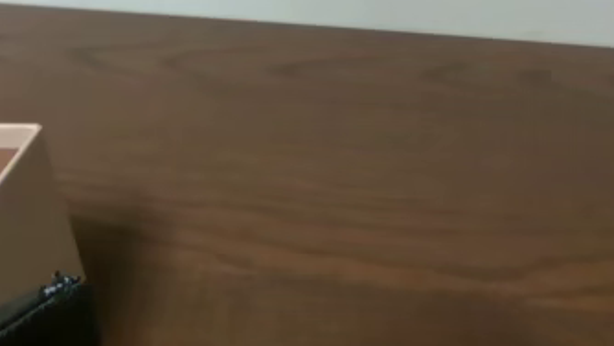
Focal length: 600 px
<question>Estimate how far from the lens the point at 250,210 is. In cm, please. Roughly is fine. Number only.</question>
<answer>38</answer>
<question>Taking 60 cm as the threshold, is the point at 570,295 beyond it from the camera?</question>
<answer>no</answer>
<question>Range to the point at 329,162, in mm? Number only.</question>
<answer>421</answer>
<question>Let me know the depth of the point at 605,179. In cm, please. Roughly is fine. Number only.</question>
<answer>40</answer>
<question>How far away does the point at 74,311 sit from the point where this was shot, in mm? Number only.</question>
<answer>99</answer>
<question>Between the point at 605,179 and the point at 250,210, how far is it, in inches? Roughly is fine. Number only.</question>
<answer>10</answer>
